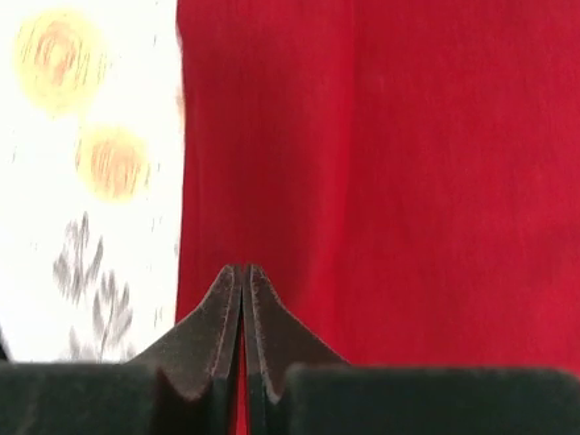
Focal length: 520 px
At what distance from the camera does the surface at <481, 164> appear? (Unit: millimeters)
That's 172 millimeters.

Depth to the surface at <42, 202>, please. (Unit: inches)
Around 6.9 inches.

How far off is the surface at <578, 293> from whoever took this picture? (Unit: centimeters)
I'd say 17.7 centimeters.

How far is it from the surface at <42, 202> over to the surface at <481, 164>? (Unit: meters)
The distance is about 0.149 meters.

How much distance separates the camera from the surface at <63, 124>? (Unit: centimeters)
Approximately 17.1 centimeters.

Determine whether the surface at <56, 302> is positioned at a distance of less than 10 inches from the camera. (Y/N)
Y.

